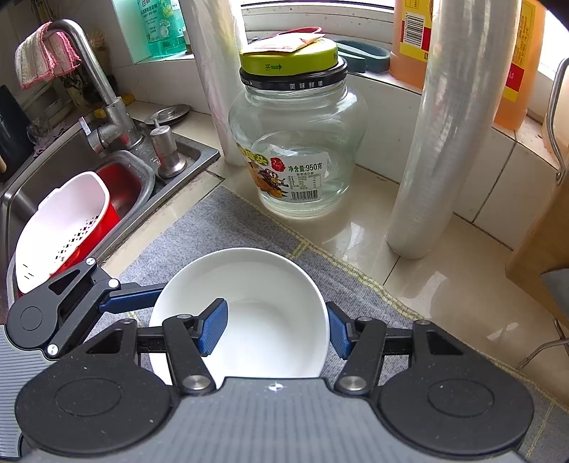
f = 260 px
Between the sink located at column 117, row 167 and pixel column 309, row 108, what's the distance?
about 349 mm
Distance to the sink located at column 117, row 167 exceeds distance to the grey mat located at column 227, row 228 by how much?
about 119 mm
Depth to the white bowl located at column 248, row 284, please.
about 158 mm
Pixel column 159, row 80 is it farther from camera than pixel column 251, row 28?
yes
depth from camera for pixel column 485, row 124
about 101 mm
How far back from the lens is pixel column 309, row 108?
about 166 mm
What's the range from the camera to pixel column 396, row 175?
about 254 mm
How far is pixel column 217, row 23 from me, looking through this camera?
about 170 mm
